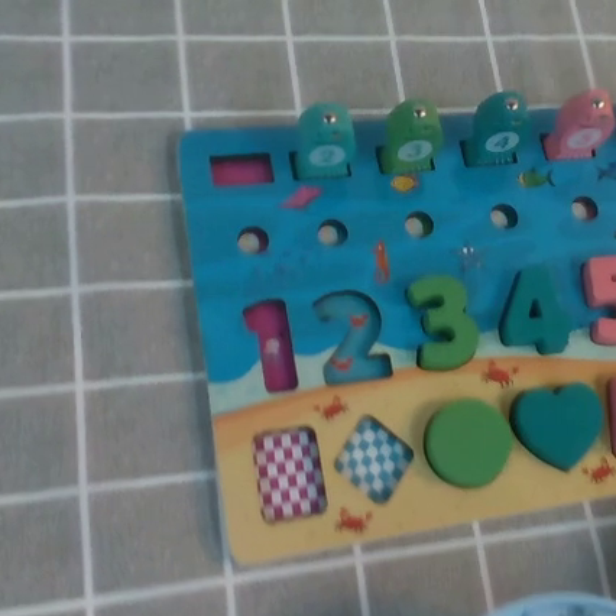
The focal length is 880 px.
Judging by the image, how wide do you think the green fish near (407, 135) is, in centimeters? Roughly 2.4 centimeters.
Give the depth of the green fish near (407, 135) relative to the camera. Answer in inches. Roughly 14.3 inches.
